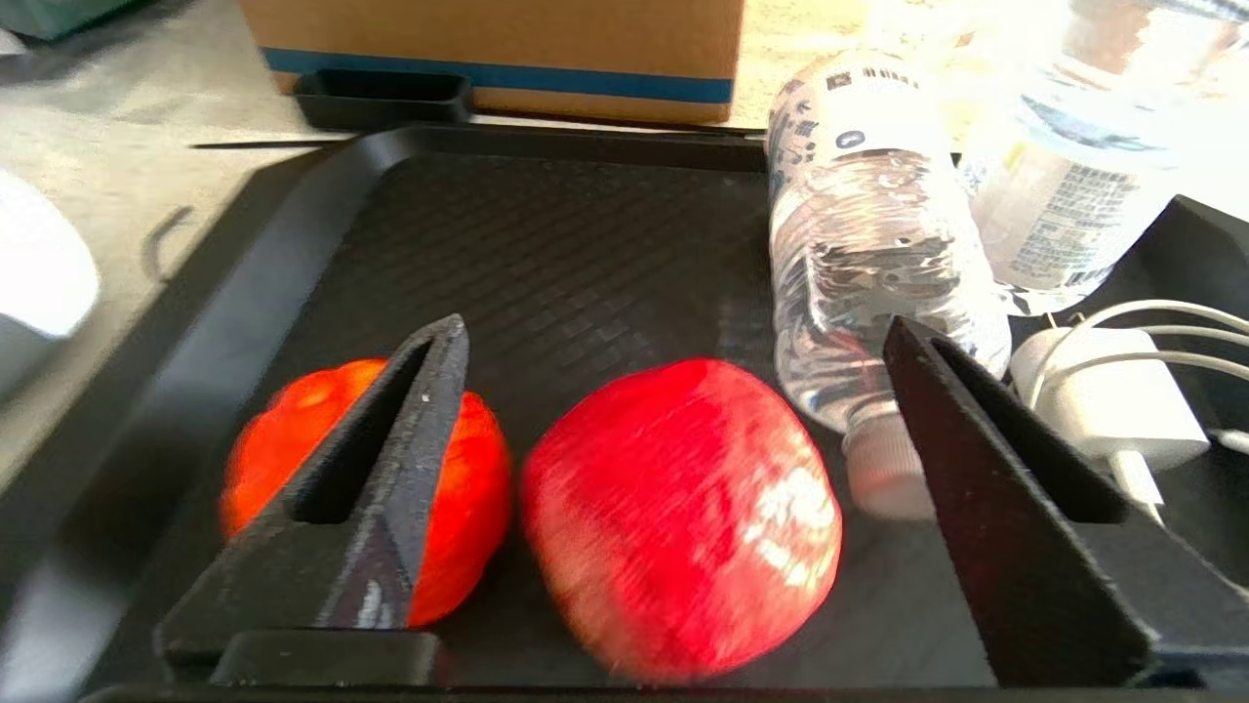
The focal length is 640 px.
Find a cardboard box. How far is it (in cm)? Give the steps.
Location: (622, 60)
Opposite edges: (266, 61), (737, 61)
Span in pixels = 737 − 266 = 471 px
Physical span ≈ 28.0 cm
Depth = focal length × physical span / span in pixels = 640 × 28.0 / 471 = 38.0 cm
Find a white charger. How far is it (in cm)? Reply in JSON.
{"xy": [1112, 406], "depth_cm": 19.9}
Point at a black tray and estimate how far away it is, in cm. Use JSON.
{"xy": [574, 235], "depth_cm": 29.8}
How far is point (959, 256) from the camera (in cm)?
20.4
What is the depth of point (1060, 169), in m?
0.211
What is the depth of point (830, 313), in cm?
20.2
